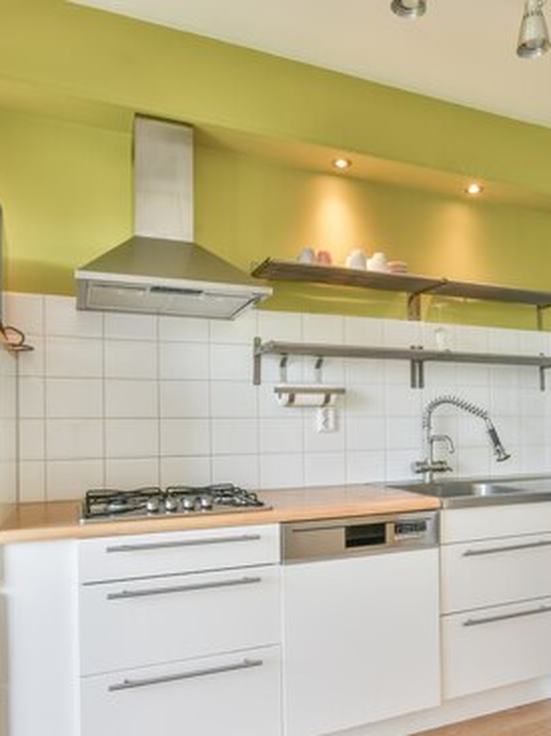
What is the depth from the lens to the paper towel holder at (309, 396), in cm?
247.9
